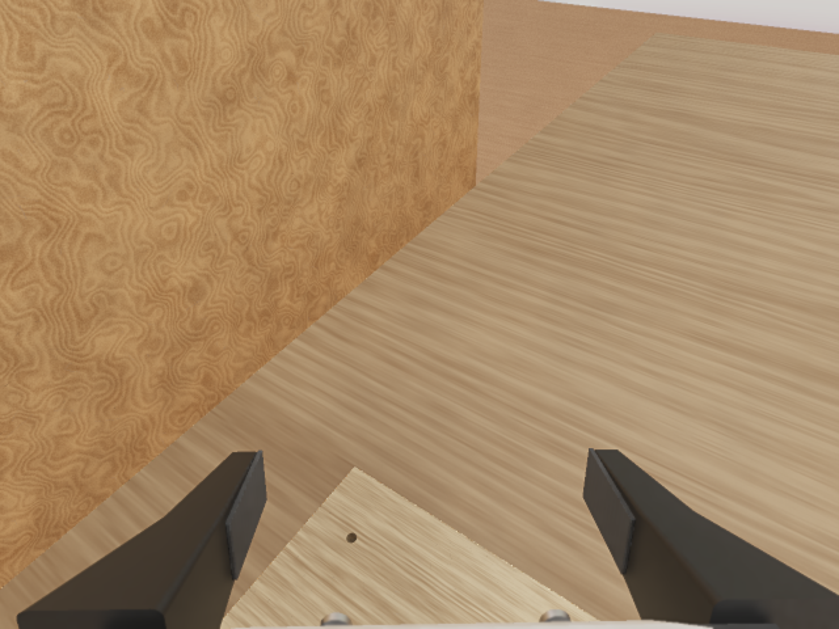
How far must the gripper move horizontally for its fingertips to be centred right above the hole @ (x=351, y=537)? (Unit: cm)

3.5 centimeters

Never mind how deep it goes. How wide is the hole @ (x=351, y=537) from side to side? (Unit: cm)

0.4 centimeters

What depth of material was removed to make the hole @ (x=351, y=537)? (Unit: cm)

0.5 centimeters

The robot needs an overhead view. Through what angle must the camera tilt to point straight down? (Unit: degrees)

48°

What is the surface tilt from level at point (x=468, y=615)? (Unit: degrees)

0°

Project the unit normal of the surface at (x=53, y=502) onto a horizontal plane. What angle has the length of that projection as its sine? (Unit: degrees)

90°

